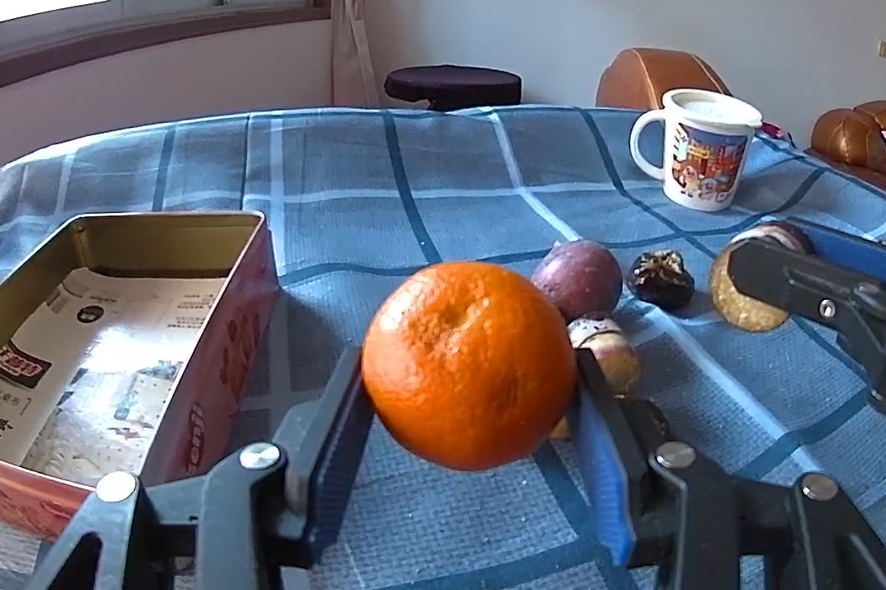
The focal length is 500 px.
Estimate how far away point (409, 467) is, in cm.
17.9
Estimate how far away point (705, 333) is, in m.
0.261
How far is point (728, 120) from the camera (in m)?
0.397
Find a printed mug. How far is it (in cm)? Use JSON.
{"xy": [708, 129], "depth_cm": 39.7}
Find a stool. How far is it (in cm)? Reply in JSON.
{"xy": [448, 88], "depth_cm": 204.5}
